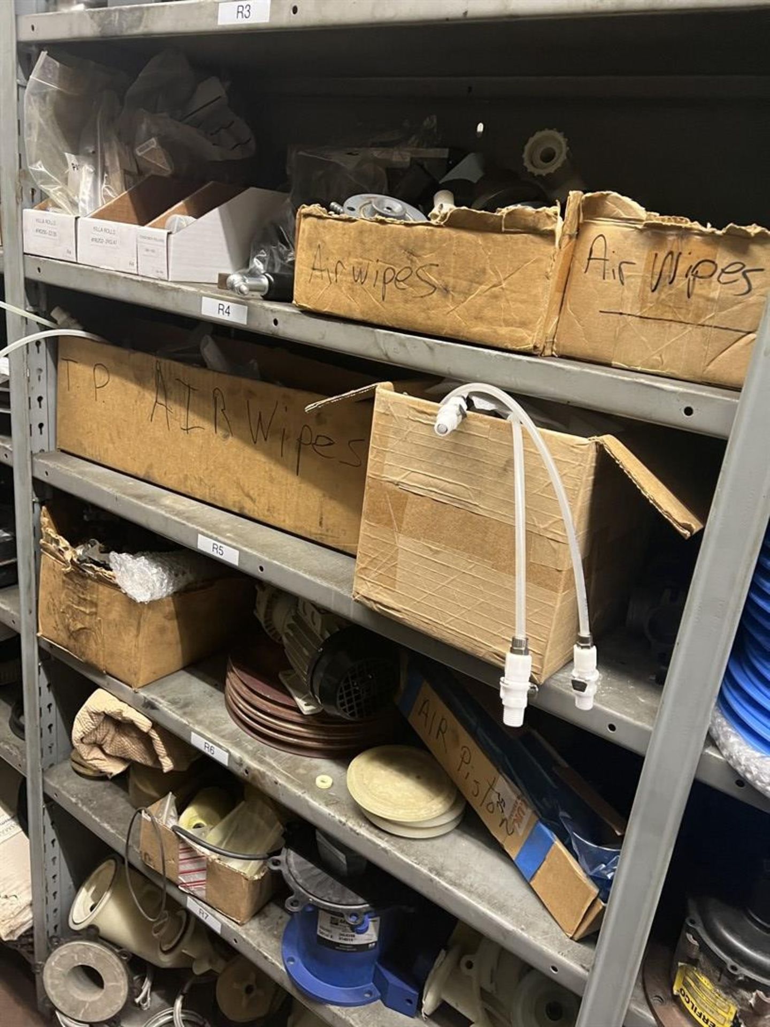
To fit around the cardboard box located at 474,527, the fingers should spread 0.28 m.
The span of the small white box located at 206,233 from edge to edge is 0.11 m.
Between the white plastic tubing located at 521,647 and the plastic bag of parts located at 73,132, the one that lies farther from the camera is the plastic bag of parts.
